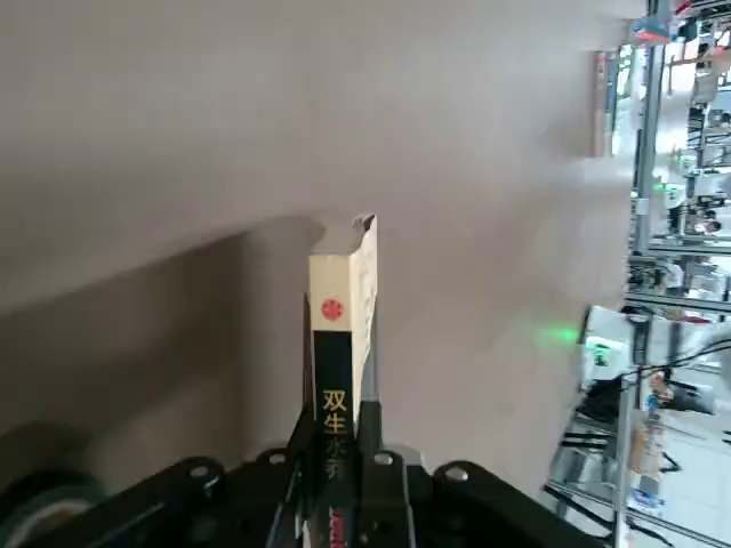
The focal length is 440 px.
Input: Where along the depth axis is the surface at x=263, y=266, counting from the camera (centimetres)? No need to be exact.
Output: approx. 29 cm
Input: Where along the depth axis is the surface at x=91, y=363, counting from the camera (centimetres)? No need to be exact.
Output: approx. 21 cm
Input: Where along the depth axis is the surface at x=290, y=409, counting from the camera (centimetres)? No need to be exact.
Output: approx. 32 cm
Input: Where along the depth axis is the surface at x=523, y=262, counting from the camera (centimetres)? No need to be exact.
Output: approx. 71 cm
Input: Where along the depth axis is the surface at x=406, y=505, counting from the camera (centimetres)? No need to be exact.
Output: approx. 9 cm
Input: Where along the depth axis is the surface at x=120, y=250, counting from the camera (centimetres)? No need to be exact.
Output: approx. 22 cm
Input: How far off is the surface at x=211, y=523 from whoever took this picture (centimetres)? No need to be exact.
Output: approx. 9 cm
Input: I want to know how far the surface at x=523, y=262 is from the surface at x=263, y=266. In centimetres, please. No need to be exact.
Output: approx. 53 cm
